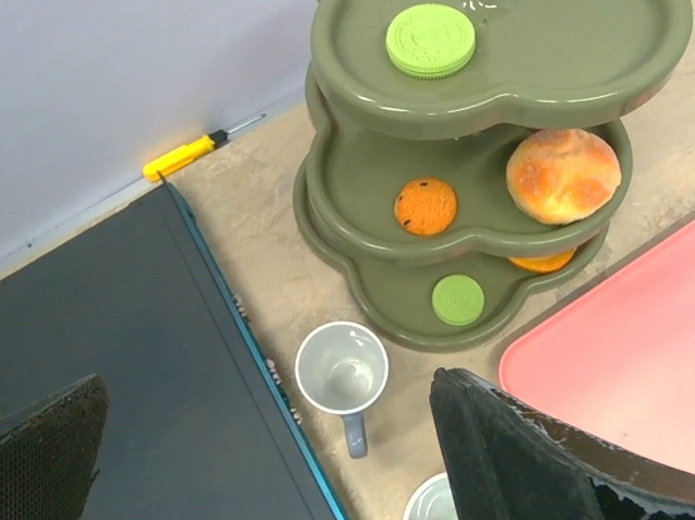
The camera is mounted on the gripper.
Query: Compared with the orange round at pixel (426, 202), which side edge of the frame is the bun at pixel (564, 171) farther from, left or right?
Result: left
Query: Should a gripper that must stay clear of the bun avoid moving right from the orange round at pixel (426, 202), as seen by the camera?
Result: yes
